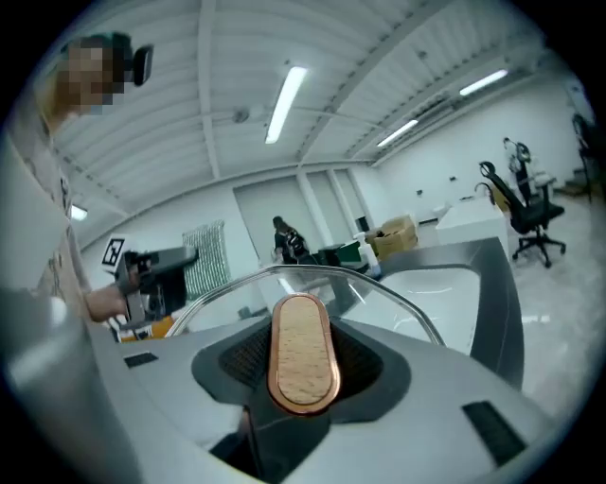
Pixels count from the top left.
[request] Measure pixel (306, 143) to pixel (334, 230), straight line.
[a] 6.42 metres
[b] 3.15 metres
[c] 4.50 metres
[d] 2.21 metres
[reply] d
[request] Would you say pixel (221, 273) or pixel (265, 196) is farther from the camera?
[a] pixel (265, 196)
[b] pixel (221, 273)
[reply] a
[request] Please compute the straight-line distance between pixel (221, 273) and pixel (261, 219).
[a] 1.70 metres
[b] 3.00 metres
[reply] b
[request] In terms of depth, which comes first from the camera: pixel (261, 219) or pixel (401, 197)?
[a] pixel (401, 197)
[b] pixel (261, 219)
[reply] b
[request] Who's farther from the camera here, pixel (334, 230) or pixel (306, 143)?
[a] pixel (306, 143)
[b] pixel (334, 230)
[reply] b
